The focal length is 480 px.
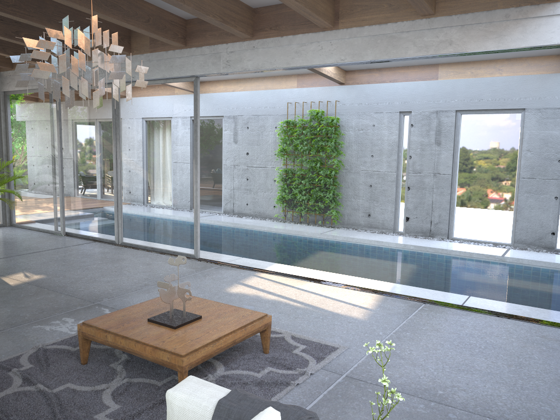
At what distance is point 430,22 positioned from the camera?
513 cm

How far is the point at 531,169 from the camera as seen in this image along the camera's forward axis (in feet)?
28.1

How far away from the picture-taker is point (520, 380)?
3675 millimetres

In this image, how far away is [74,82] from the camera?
2726 mm

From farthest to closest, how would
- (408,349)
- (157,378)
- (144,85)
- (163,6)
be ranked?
(163,6) → (408,349) → (157,378) → (144,85)

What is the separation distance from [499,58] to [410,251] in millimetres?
3814

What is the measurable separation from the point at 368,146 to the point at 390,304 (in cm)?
534

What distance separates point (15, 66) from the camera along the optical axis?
30.7 feet

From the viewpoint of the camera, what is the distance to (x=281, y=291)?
5844mm

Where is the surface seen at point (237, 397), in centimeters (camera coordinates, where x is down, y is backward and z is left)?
(89, -231, 20)

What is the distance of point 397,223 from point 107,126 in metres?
5.91

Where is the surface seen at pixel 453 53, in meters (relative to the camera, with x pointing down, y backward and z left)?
(-1.64, -5.10, -1.82)

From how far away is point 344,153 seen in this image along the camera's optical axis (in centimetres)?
1032

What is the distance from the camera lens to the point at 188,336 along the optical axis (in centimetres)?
350

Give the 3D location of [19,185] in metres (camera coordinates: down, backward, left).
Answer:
(-0.49, -9.79, 5.25)

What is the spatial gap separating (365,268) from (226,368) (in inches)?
156

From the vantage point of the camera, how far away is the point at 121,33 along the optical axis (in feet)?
24.3

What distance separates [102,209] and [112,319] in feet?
17.0

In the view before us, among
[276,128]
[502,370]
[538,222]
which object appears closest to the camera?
[502,370]

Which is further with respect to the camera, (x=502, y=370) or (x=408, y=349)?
(x=408, y=349)

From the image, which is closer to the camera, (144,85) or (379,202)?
(144,85)

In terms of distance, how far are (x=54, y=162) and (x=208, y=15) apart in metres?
5.04

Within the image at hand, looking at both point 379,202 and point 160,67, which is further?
point 379,202
